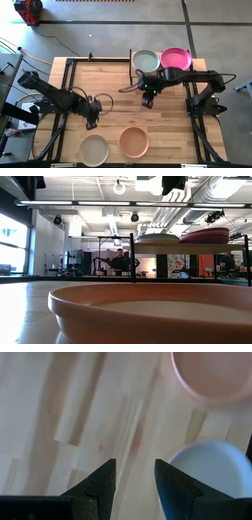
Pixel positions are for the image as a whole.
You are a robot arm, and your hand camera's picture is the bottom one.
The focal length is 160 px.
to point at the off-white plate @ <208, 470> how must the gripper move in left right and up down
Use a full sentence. In the wrist camera view, aligning the jaws with the off-white plate @ <208, 470> takes a move of 157 millimetres right and 106 millimetres down.
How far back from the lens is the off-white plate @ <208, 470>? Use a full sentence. In this image, the depth of the off-white plate @ <208, 470> is roughly 300 millimetres.
